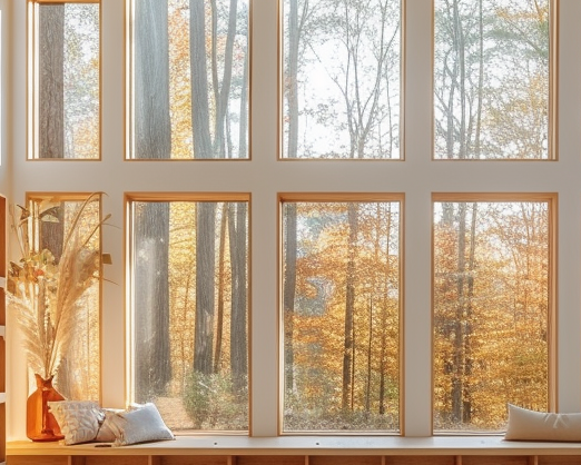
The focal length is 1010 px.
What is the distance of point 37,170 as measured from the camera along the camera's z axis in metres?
7.90

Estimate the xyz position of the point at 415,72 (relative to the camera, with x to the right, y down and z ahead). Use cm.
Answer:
(98, -124, 780)

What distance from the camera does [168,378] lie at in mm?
7808

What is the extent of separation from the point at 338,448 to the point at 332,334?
1.07m

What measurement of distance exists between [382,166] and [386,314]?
1152mm

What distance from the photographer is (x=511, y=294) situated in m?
7.79

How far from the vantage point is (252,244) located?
7.79m

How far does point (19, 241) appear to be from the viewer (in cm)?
783

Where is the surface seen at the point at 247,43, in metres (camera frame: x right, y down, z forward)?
(-0.34, -1.50, 7.98)

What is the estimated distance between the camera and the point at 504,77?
7.94 meters

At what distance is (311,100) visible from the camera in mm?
7982

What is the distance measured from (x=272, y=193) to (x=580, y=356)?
8.77 ft

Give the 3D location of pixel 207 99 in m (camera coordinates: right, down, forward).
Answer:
(-0.66, -1.06, 7.99)

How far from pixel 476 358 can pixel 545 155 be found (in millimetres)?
1683

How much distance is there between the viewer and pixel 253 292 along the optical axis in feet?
25.4

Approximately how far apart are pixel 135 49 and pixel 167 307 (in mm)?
2079

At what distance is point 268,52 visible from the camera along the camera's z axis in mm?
7864

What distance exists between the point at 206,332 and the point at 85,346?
37.4 inches
